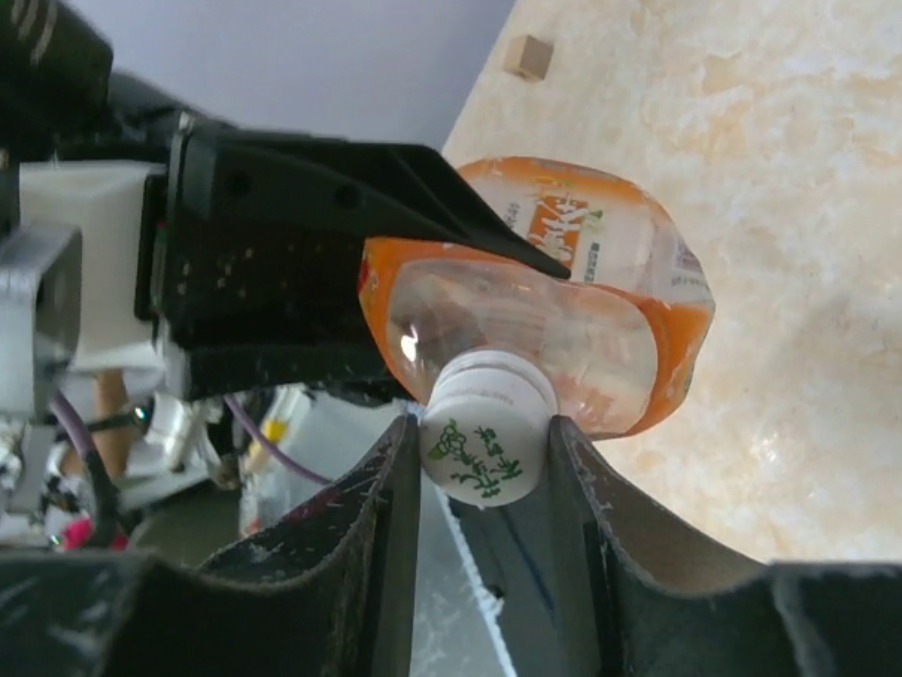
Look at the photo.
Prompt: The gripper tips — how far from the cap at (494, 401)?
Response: Roughly 1.7 cm

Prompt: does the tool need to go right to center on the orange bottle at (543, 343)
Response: Yes

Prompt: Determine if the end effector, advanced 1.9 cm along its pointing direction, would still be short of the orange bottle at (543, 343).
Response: Yes

